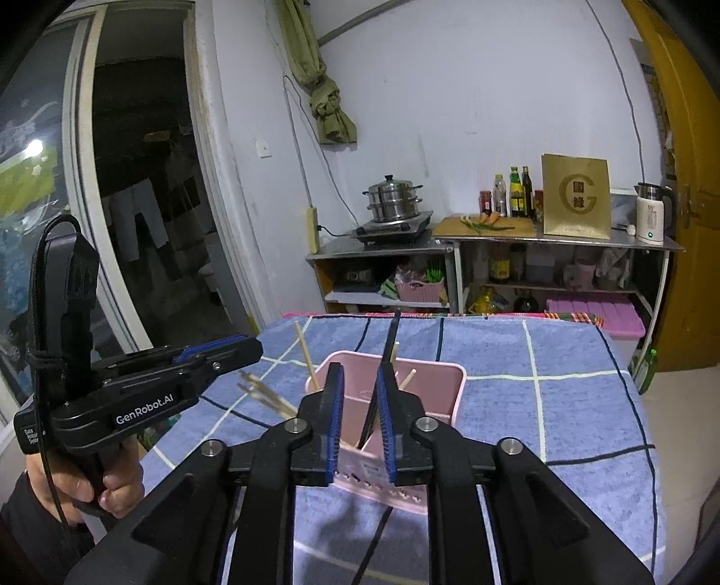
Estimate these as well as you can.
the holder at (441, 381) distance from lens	25.3 cm.
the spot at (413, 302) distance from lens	127.8 cm.
